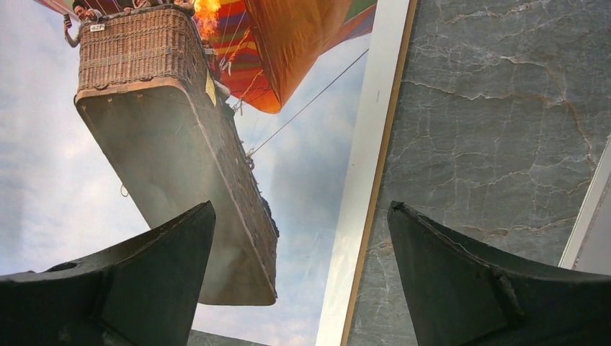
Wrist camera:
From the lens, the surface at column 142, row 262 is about 8.3 cm away.
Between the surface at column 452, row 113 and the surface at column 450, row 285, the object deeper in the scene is the surface at column 452, row 113.
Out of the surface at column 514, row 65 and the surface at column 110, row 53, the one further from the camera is the surface at column 110, row 53.
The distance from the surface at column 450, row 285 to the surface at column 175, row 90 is 17.9 cm.
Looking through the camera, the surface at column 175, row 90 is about 19.1 cm away.
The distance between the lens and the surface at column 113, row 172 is 20.8 cm.
